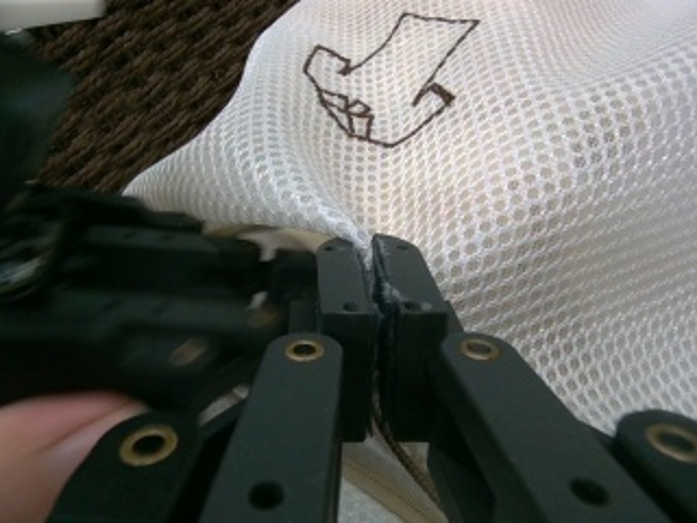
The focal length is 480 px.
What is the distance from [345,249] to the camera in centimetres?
10.3

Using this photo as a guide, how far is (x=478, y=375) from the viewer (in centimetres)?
6.7

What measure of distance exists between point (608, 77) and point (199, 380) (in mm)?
135

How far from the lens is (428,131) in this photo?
0.154 m

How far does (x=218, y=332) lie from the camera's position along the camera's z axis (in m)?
0.105

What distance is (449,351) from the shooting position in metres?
0.073

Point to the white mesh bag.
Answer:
(573, 205)

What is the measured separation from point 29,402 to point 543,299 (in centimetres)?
11.9

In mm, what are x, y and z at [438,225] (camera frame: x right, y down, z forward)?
(23, -9, 124)

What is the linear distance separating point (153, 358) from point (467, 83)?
132mm

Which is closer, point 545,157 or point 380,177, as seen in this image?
point 545,157

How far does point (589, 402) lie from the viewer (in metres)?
0.126

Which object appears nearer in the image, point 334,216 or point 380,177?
point 334,216

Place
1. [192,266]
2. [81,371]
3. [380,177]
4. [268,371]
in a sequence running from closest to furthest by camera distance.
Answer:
[268,371]
[81,371]
[192,266]
[380,177]

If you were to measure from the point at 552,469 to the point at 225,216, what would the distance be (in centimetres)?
11.2

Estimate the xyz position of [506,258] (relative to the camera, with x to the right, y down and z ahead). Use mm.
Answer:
(39, -1, 119)

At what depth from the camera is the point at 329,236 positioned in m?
0.121

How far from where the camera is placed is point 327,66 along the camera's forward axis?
173 millimetres
